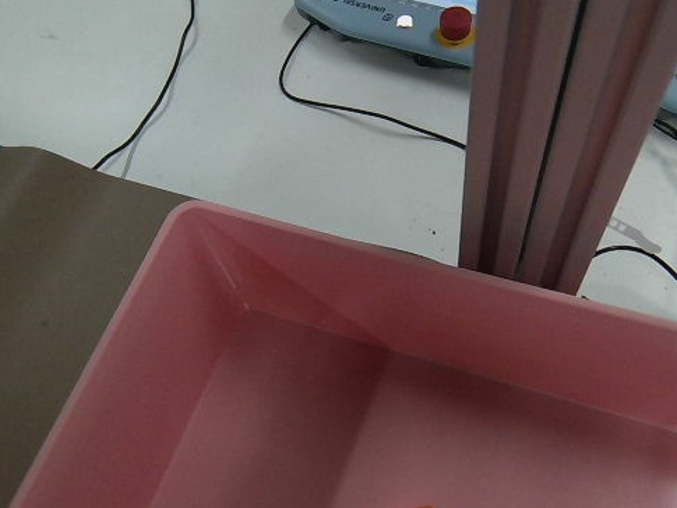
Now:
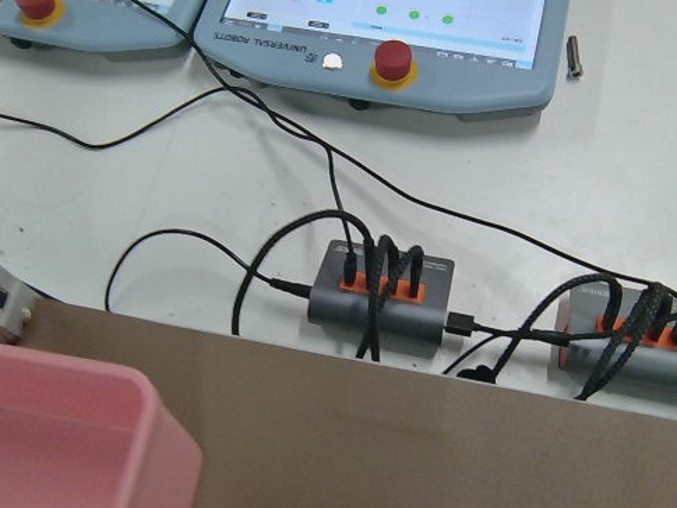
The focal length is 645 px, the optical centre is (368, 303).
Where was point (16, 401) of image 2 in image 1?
[600, 393]
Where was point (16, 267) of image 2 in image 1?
hidden
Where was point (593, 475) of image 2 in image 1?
out of view
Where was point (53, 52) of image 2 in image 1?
[446, 71]
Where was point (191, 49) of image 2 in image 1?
hidden
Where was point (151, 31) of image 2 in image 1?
hidden
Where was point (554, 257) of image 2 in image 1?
out of view
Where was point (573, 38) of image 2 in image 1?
out of view
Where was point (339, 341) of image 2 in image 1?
out of view
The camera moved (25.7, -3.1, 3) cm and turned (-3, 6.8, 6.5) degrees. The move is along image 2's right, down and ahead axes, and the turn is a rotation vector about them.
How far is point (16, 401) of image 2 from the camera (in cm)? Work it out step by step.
In image 1: (600, 393)
Lens distortion: small
Without the rotation = (600, 393) rotated by (3, -6.8, -6.5) degrees = (522, 335)
Disparity in x = 522 − 16 = 506 px
Pixels from centre = 522 − 368 = 154 px
Depth = (focal length × move right − pixels from centre × move ahead) / disparity = (645 × 25.7 − 154 × 3) / 506 = (16576.5 − 462) / 506 = 16114.5 / 506 = 31.8 cm
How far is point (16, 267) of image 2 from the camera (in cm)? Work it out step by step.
In image 1: hidden, so can't triangulate
Depth ≈ 49.5 cm
